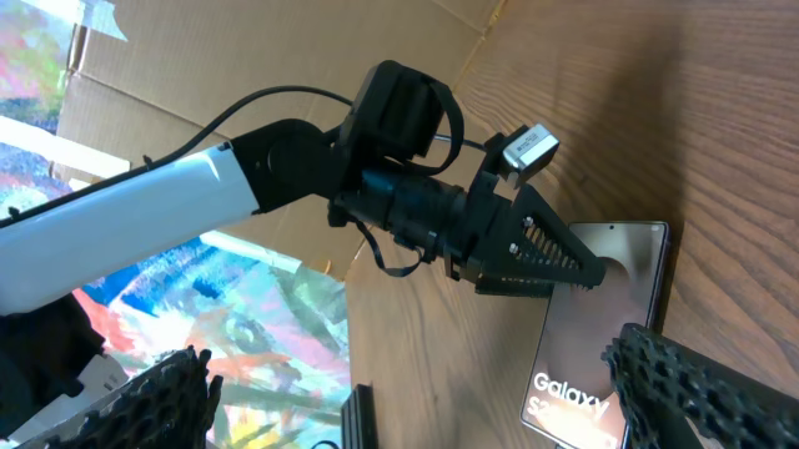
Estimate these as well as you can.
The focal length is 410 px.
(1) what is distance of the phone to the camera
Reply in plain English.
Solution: 0.282m from the camera.
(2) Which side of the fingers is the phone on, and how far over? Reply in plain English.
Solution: Close to 0.121m right.
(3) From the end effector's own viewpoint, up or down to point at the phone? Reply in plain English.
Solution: Camera frame says down.
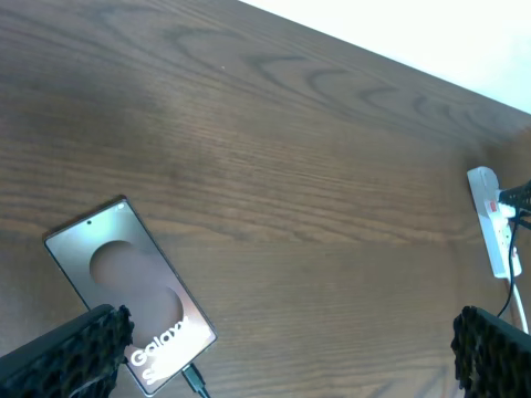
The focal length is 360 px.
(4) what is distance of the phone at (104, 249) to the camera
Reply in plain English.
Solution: 0.320m from the camera.
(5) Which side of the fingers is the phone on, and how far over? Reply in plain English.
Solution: Close to 0.169m left.
